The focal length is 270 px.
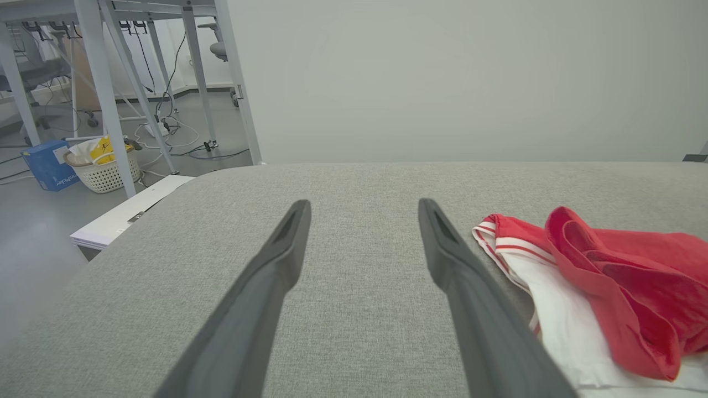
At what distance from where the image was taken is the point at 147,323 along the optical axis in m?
0.227

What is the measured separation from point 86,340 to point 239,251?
145 mm

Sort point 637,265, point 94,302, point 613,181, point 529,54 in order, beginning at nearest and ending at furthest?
point 637,265, point 94,302, point 613,181, point 529,54

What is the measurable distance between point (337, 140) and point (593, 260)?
0.601m

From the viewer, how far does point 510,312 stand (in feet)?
0.206

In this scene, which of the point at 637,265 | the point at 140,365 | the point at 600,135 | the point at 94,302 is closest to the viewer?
the point at 637,265

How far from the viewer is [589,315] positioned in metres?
0.188

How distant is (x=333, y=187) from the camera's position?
39.9cm

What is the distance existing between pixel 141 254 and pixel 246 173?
205 millimetres

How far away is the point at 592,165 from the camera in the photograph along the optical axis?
45.3cm

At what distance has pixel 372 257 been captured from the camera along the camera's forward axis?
275mm

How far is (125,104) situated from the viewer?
2.340 metres

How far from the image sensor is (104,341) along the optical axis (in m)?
0.215

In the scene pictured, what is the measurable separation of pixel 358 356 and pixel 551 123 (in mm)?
691

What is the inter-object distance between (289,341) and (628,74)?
82.3cm

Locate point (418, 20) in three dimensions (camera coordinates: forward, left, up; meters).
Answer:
(0.555, -0.134, 0.349)

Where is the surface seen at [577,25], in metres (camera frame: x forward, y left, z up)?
(0.524, -0.453, 0.329)

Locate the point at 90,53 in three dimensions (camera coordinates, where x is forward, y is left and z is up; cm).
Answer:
(78.8, 81.4, 41.6)

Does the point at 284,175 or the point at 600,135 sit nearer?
the point at 284,175

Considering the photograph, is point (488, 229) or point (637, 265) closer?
point (637, 265)

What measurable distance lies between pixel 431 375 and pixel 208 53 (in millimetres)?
3172

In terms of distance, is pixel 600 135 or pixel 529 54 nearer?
pixel 529 54

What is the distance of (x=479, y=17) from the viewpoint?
1.770 ft
